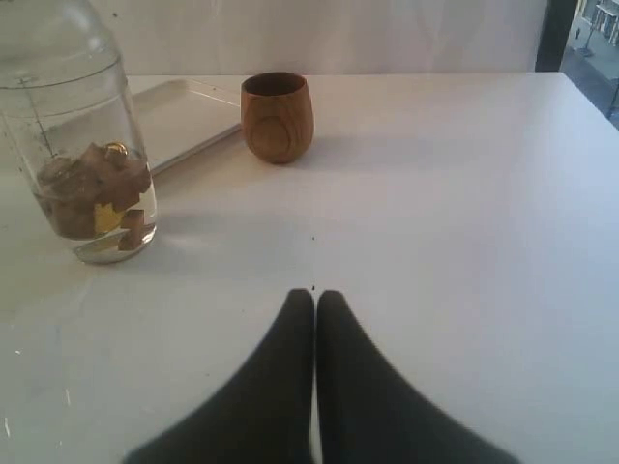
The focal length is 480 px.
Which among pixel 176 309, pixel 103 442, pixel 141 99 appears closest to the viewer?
pixel 103 442

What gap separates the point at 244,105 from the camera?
0.488 meters

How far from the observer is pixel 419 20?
0.695 meters

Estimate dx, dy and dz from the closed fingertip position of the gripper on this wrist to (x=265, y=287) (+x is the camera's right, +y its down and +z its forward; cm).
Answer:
(-3.4, 2.4, 24.4)

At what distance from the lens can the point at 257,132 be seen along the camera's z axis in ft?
1.620

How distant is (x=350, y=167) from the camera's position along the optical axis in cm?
50.9

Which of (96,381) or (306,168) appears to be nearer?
(96,381)

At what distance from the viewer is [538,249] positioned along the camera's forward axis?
390mm

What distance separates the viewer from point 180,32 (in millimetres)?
725

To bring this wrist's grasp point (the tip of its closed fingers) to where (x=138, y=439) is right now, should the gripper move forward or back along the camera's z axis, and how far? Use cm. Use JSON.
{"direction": "forward", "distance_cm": 15.1}

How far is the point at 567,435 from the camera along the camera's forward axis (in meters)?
0.266

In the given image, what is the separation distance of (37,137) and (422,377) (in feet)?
0.952

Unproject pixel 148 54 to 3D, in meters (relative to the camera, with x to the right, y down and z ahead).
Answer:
(-0.249, -0.246, 0.749)

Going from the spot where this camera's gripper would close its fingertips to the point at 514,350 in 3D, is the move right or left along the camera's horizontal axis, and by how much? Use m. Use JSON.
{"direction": "right", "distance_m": 0.132}

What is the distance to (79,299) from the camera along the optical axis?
0.361 meters

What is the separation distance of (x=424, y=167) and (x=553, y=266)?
171 mm

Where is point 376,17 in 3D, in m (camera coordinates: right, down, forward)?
(0.099, -0.282, 0.696)

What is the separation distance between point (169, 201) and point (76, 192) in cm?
13.1

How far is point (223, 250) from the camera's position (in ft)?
1.318

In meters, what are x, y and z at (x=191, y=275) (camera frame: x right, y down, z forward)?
(-0.093, 0.051, 0.378)

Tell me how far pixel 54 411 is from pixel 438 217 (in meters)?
0.326

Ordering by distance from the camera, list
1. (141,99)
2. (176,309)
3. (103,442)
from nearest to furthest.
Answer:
(103,442)
(176,309)
(141,99)

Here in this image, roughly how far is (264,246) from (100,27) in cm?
20.1

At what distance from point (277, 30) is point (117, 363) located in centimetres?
55.3

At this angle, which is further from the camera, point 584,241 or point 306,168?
point 306,168

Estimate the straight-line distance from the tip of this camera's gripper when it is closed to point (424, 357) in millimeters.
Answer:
211

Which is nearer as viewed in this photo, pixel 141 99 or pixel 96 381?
pixel 96 381
